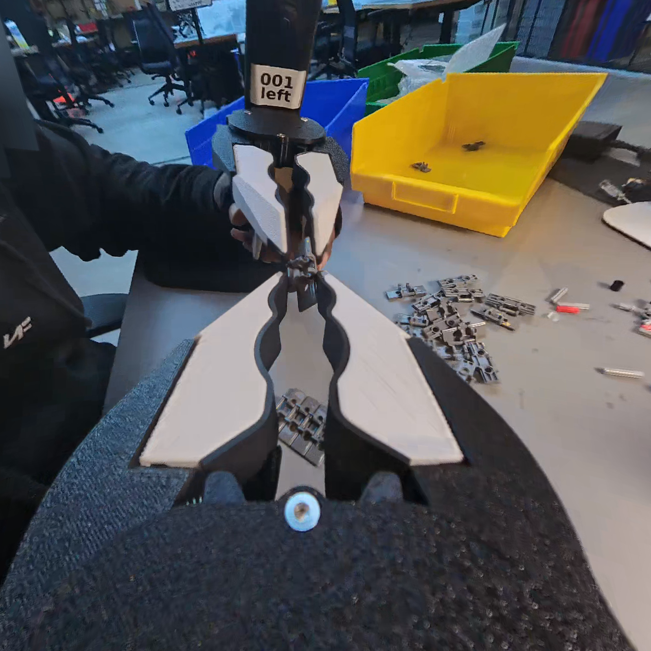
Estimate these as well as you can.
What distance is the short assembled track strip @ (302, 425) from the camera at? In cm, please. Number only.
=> 23.1
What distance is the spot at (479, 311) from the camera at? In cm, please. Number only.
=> 29.4
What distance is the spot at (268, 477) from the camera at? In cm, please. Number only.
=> 21.1
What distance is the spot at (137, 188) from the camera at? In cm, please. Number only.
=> 33.5
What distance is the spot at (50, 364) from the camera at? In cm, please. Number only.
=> 22.3
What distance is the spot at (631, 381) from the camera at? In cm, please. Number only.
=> 24.4
